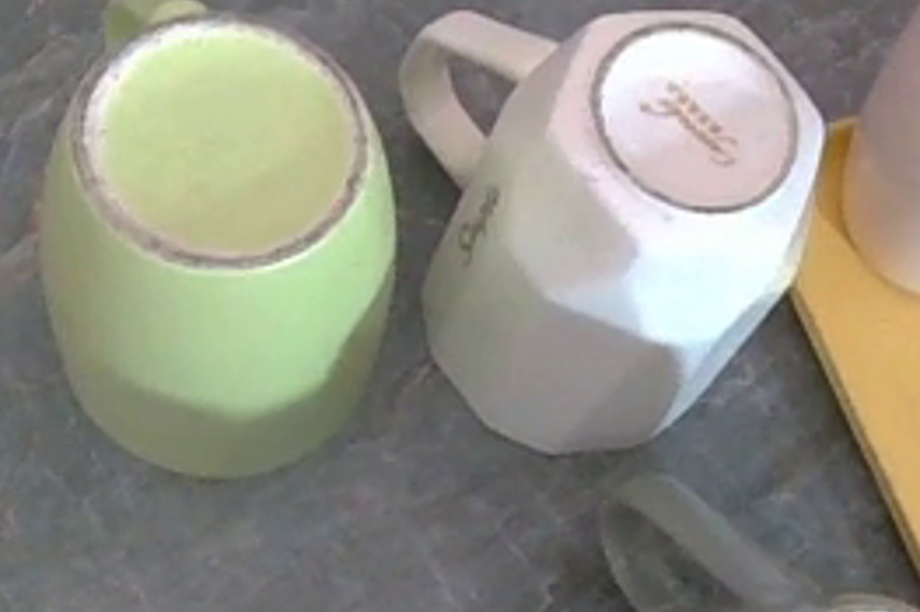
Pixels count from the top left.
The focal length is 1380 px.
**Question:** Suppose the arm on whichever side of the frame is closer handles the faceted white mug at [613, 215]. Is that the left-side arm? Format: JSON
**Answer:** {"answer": "no"}

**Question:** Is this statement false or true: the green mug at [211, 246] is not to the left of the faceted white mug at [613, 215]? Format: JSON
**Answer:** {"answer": "false"}

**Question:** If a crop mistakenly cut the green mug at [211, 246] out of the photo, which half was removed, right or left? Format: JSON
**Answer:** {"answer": "left"}

